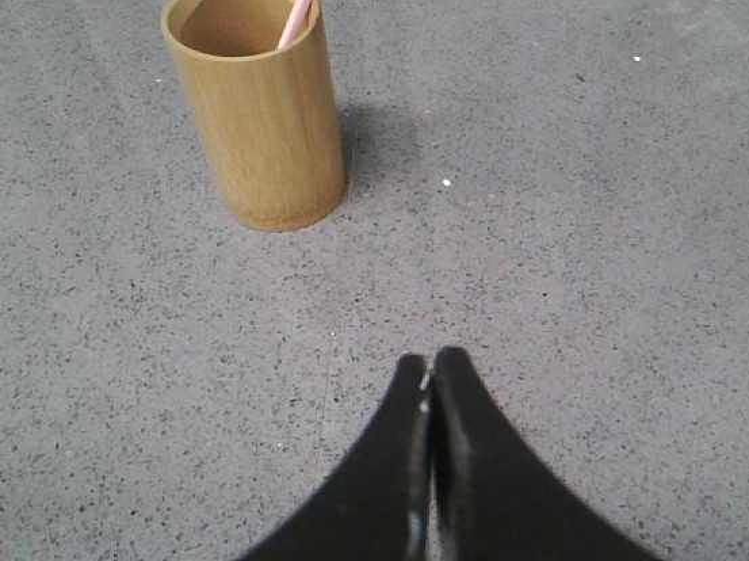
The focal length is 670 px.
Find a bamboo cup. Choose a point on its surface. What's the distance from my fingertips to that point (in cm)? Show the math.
Where the fingertips would meet: pixel (446, 403), depth ≈ 11.7 cm
Bamboo cup: pixel (260, 99), depth ≈ 32.6 cm
Ahead = object depth − fingertip depth = 32.6 − 11.7 = 20.9 cm
Right of the fingertips ≈ -8.5 cm
Down from the fingertips ≈ -9.1 cm
Straight-line distance = √(ahead² + right² + down²) = √(20.9² + (-8.5)² + (-9.1)²) = 24.3 cm
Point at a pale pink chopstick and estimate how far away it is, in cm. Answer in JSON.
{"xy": [300, 4], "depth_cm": 33.7}
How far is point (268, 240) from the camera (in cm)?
40.2
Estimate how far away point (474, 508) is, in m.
0.070
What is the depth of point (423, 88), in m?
0.500
